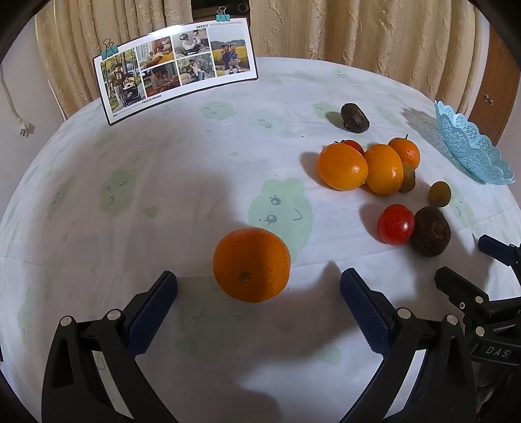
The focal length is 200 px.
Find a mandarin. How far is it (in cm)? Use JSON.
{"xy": [251, 264], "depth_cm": 8.6}
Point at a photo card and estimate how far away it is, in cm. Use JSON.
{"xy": [177, 67], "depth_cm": 25.9}
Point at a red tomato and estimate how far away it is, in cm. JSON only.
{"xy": [396, 224], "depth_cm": 11.2}
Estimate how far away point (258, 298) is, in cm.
9.0
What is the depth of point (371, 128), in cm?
22.1
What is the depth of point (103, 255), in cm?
12.0
